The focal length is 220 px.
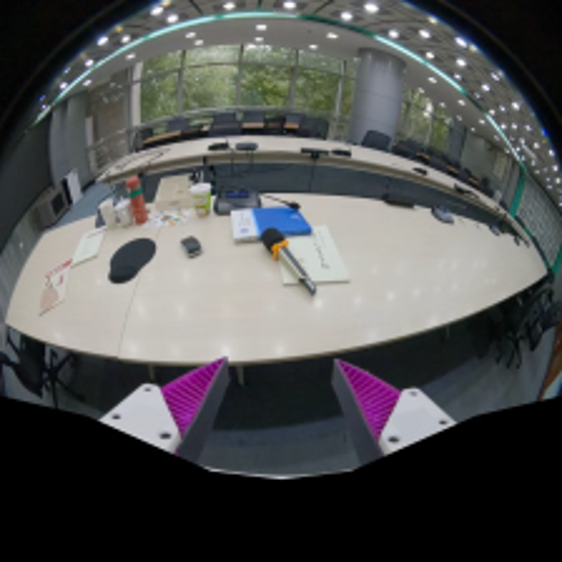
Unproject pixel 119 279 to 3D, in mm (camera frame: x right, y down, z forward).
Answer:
(-552, -2, 595)

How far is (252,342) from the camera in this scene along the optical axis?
0.510 metres

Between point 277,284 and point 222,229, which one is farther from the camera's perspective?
point 222,229

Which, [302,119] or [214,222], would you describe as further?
[302,119]

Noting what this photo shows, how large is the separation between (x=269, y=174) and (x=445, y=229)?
2.604 meters

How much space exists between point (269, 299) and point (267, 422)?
0.823 metres

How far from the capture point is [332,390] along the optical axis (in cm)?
116.2

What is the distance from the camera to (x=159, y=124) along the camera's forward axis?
3648mm

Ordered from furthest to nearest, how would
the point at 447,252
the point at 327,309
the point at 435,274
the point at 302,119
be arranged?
the point at 302,119 > the point at 447,252 > the point at 435,274 > the point at 327,309

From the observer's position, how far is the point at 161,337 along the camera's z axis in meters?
0.488

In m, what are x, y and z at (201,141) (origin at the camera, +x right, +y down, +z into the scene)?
(-0.937, -1.634, 2.084)

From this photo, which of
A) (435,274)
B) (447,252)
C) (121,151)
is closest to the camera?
(435,274)

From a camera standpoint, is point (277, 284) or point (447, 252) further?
point (447, 252)

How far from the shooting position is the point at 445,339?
1395mm

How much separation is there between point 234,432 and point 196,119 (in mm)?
5826

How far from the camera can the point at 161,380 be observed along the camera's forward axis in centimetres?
108.3

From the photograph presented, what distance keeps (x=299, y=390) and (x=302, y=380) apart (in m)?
0.066

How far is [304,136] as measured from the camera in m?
2.856

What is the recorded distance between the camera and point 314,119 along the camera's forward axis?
266.1cm

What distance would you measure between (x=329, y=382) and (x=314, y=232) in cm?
89.5

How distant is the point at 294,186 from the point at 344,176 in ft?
3.290

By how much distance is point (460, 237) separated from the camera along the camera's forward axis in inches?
41.29

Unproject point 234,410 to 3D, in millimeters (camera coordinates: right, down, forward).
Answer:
(-258, 716, 1039)
